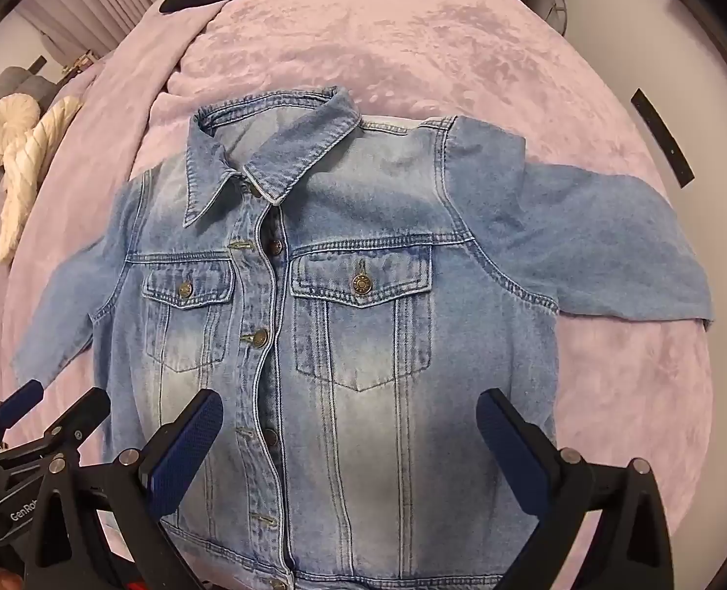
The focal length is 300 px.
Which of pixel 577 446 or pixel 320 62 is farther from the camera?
pixel 320 62

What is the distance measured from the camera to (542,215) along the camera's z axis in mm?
248

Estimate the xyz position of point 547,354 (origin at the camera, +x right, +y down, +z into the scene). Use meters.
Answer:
(0.142, 0.044, 0.196)

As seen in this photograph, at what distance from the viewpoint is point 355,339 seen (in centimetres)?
24.8

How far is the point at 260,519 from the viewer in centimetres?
20.0

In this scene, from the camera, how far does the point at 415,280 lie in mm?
246

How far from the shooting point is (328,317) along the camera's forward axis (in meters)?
0.25

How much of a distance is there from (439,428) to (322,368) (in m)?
0.11

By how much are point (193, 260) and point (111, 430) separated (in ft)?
0.78

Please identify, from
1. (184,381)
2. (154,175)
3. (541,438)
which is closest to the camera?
(541,438)

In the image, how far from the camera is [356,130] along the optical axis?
0.30 meters

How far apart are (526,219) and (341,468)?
0.28 meters

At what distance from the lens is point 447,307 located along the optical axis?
9.48 inches

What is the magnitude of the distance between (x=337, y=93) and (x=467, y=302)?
0.813ft

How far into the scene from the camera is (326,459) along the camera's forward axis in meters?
0.22

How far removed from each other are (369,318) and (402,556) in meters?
0.22

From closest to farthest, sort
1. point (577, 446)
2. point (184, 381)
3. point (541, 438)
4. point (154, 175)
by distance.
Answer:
1. point (541, 438)
2. point (577, 446)
3. point (184, 381)
4. point (154, 175)

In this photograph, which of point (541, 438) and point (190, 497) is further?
point (190, 497)

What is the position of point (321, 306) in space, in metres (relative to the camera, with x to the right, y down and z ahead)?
(-0.036, 0.010, 0.255)

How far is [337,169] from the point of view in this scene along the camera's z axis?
0.28 metres

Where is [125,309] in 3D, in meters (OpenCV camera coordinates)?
(-0.282, 0.014, 0.275)

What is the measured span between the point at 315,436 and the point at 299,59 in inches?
18.95
